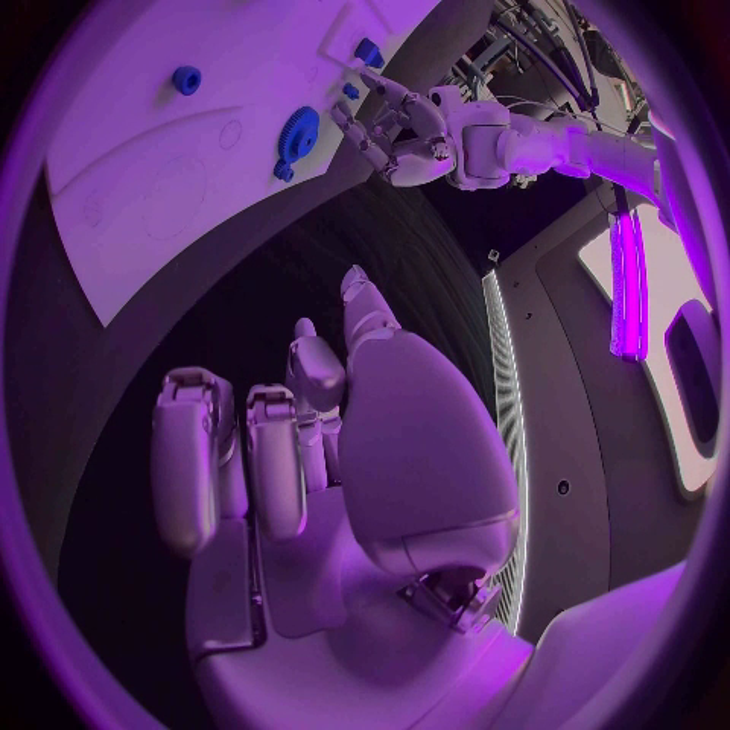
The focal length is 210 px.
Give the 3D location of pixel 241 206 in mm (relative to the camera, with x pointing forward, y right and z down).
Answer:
(197, -143, -153)

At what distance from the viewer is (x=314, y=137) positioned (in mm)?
189

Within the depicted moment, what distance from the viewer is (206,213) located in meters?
0.15

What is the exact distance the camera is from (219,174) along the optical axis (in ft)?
0.44

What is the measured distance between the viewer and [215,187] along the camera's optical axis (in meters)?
0.14

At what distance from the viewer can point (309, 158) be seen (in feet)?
0.83

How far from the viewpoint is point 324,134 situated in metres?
0.23

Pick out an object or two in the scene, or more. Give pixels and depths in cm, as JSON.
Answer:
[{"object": "gear", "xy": [292, 140], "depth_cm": 17.6}]

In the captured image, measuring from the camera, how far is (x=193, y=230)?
151 mm

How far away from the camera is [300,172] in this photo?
26.3 centimetres
